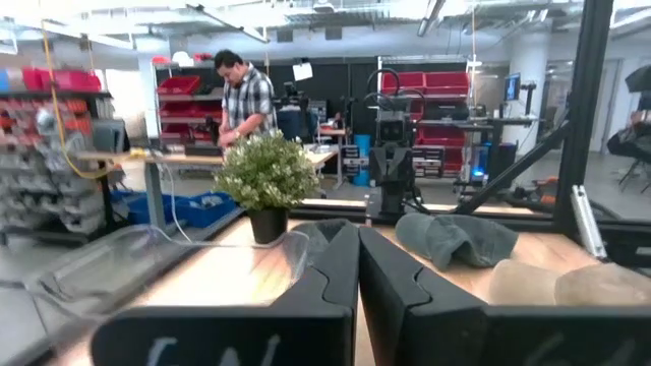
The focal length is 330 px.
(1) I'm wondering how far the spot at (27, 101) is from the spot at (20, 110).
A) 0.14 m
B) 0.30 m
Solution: A)
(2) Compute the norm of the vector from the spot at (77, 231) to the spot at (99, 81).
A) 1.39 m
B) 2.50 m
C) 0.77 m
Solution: A)
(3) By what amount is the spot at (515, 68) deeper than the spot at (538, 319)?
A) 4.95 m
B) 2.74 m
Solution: A)
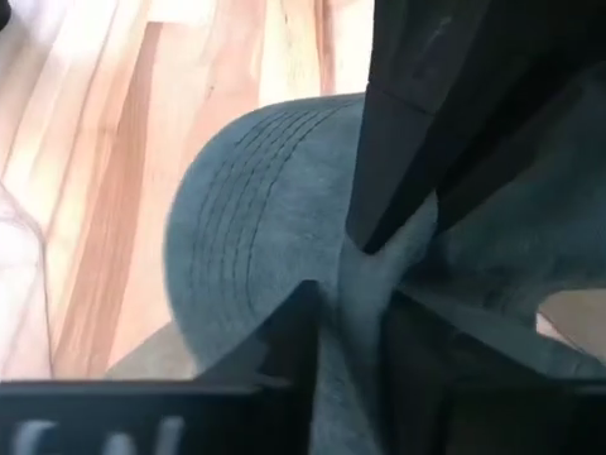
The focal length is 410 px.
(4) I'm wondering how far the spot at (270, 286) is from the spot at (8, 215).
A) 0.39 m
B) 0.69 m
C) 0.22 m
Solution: C)
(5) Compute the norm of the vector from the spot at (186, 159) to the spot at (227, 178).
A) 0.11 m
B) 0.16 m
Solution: B)
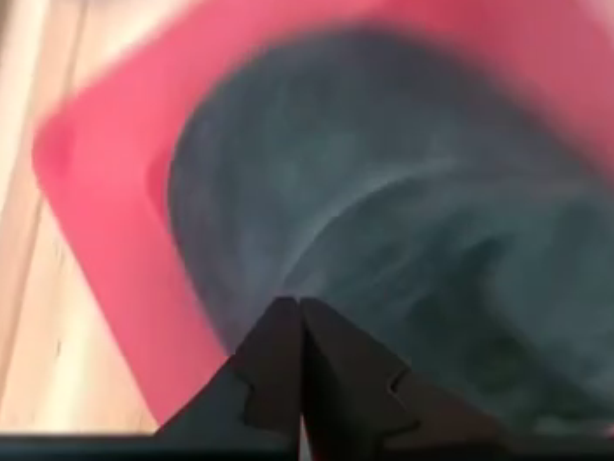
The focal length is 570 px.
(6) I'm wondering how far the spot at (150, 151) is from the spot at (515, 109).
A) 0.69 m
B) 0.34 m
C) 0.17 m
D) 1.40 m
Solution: C)
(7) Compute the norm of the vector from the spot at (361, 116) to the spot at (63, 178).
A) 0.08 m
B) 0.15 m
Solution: B)
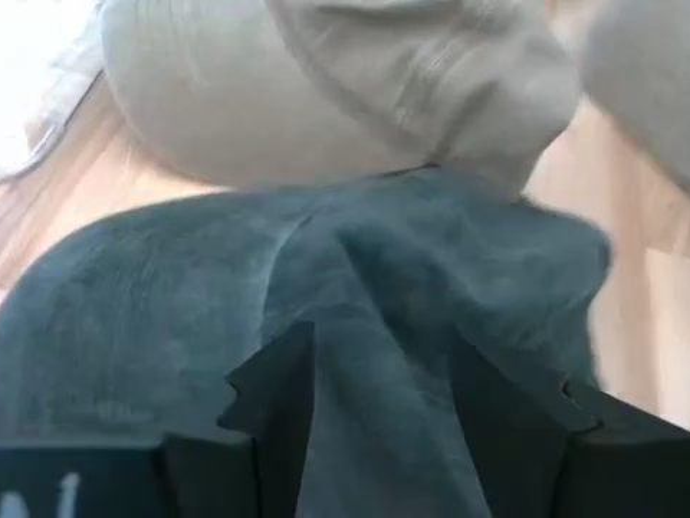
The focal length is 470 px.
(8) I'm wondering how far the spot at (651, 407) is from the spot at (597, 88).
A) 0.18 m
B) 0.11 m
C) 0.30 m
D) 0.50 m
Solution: A)
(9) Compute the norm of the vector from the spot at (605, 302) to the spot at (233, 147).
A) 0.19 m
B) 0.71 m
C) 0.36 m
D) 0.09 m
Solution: A)
